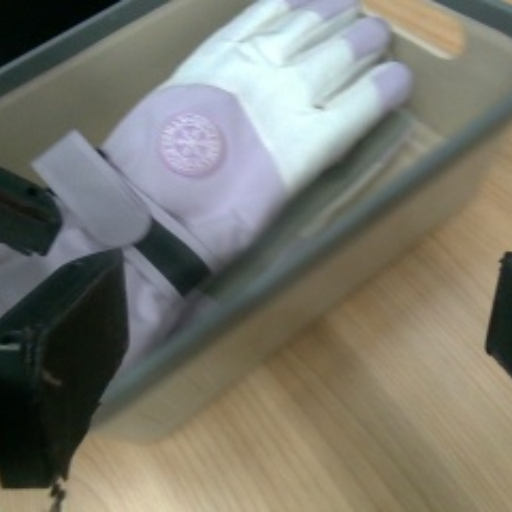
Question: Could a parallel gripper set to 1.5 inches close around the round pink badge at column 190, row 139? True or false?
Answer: True

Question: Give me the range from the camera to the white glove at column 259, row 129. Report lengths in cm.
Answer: About 21.7 centimetres

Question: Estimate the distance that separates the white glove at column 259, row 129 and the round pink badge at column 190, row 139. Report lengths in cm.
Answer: About 3.2 centimetres

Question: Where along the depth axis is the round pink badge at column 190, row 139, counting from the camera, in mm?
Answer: About 211 millimetres

